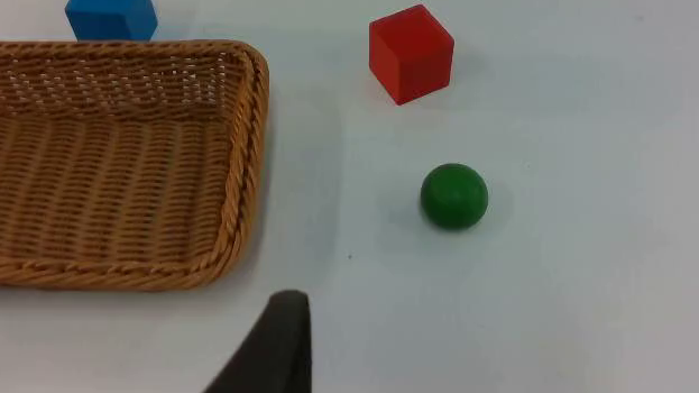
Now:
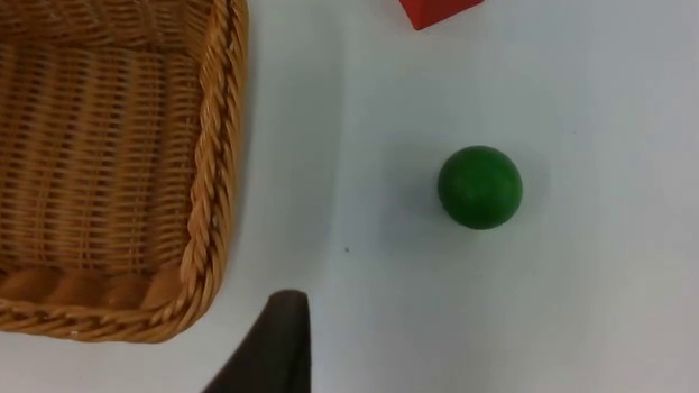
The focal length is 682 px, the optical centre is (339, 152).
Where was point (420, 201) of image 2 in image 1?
[408, 219]
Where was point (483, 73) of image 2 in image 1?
[452, 131]
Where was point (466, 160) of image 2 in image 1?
[442, 173]
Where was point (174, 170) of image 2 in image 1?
[209, 197]
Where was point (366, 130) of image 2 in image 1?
[362, 172]
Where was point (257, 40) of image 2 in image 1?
[274, 116]
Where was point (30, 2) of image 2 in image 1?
[106, 82]
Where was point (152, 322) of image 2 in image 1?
[191, 270]
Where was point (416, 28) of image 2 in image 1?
[398, 103]
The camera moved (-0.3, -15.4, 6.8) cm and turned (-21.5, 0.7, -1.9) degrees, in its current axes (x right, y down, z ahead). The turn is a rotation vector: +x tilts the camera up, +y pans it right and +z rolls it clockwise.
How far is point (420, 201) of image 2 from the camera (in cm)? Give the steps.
In image 1: (408, 219)
Lens distortion: small
Without the rotation = (408, 219) rotated by (21.5, -0.7, 1.9) degrees = (404, -40)
Disparity in y = -40 - 201 = -241 px
Pixels from centre = -40 - 152 = -192 px
Depth = (focal length * move down - pixels from centre * move ahead) / disparity = (682 * (-15.4) - (-192) * 6.8) / (-241) = (-10502.8 - (-1305.6)) / (-241) = -9197.2 / (-241) = 38.2 cm
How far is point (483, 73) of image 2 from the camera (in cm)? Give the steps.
In image 1: (452, 131)
Lens distortion: small
Without the rotation = (452, 131) rotated by (21.5, -0.7, 1.9) degrees = (458, -137)
Disparity in y = -137 - 73 = -210 px
Pixels from centre = -137 - 152 = -289 px
Depth = (focal length * move down - pixels from centre * move ahead) / disparity = (682 * (-15.4) - (-289) * 6.8) / (-210) = (-10502.8 - (-1965.2)) / (-210) = -8537.6 / (-210) = 40.7 cm
